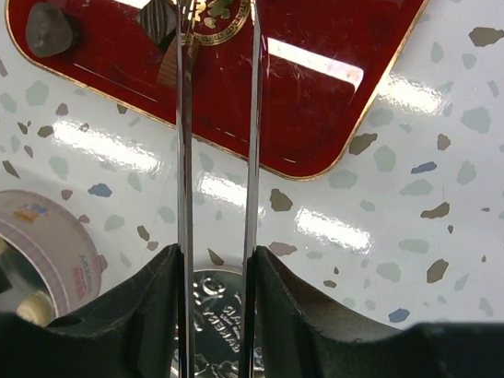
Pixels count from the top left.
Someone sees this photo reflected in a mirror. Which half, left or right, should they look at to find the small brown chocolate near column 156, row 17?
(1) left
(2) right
(2)
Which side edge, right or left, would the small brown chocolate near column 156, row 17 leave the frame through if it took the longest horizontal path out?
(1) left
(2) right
(2)
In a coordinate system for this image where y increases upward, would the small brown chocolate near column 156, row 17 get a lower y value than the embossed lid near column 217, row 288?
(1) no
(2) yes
(1)
